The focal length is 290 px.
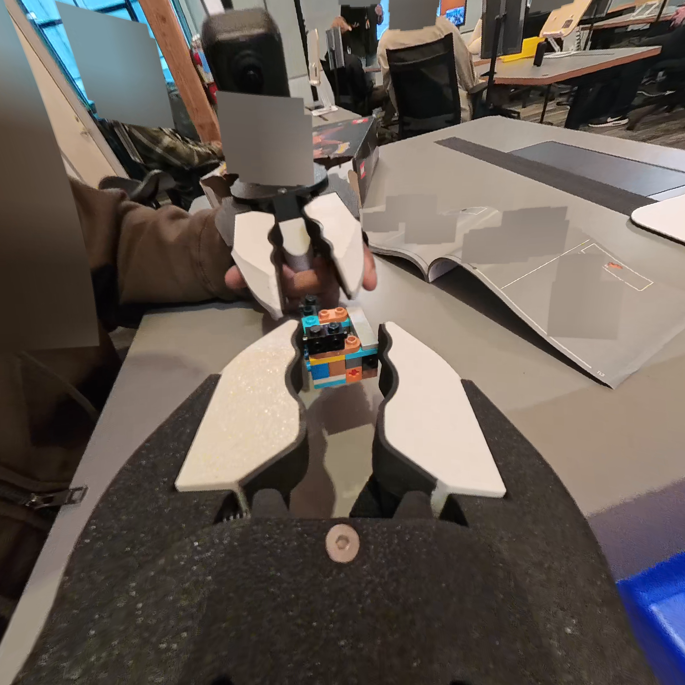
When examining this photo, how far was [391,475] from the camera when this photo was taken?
7.3 cm

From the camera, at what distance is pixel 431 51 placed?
1.602 metres

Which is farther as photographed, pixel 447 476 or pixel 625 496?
pixel 625 496

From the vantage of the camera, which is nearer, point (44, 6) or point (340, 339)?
point (340, 339)

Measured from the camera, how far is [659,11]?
273.3cm

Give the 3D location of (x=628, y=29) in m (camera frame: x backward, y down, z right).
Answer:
(-3.145, -3.427, 3.126)

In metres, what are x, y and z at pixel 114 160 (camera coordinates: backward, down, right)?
(-3.256, -2.067, -2.585)

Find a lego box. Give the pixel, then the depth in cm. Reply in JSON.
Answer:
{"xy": [352, 148], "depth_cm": 43.9}

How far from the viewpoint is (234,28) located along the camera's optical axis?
0.509 feet

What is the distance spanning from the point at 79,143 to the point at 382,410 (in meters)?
4.239

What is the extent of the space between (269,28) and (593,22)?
17.993 ft

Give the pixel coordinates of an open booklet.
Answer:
[519,267]

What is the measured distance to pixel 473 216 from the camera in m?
0.331

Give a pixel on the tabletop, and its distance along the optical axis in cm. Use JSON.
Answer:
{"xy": [167, 370], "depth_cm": 27.8}

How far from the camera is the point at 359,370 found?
0.442 feet

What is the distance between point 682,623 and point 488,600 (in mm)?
96

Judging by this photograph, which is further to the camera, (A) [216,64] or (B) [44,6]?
(B) [44,6]

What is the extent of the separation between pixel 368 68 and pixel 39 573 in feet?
15.089

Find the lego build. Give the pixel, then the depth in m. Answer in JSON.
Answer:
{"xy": [339, 352], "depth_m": 0.125}

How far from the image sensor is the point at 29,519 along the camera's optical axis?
0.188m

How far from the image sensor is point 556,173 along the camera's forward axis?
42.1 cm
